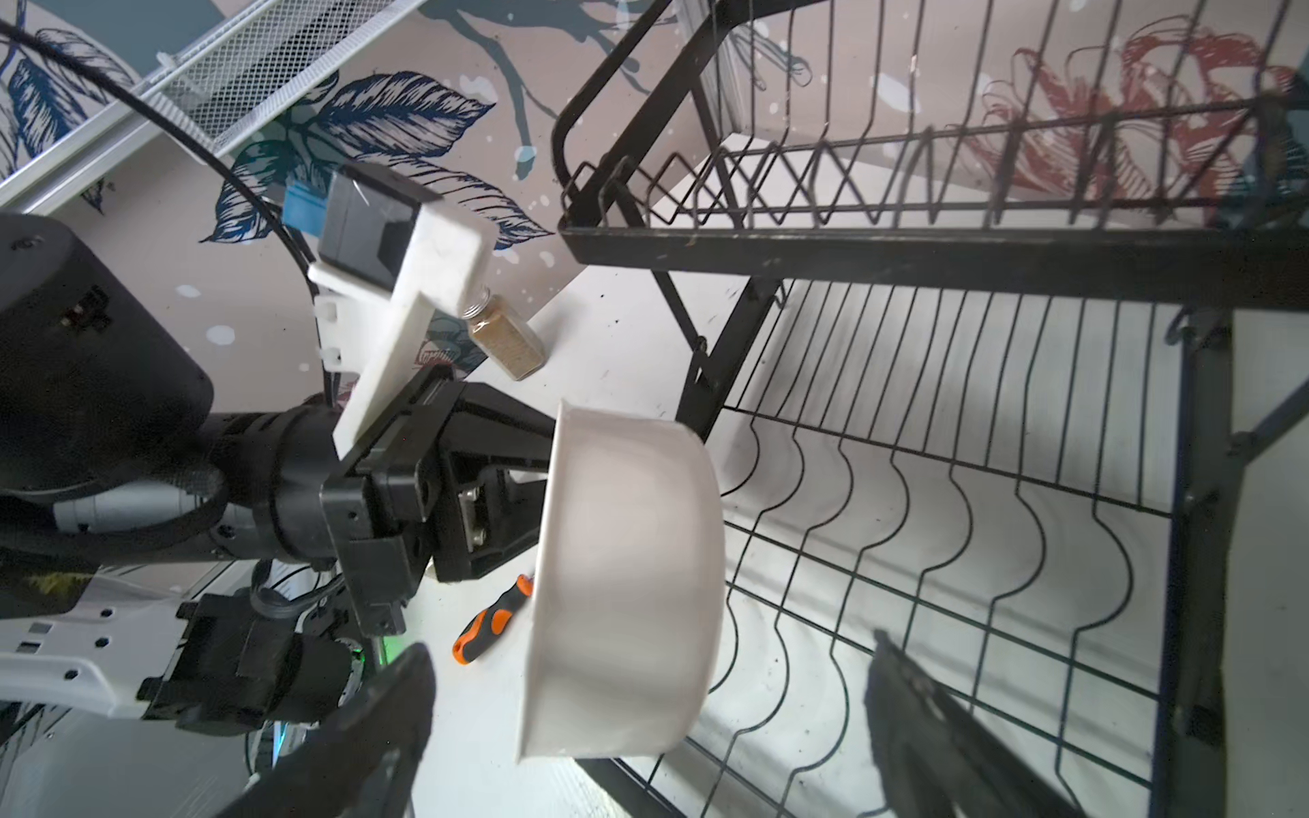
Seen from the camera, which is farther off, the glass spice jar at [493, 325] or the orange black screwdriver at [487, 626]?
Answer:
glass spice jar
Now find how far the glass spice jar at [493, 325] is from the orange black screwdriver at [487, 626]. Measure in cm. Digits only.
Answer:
29.1
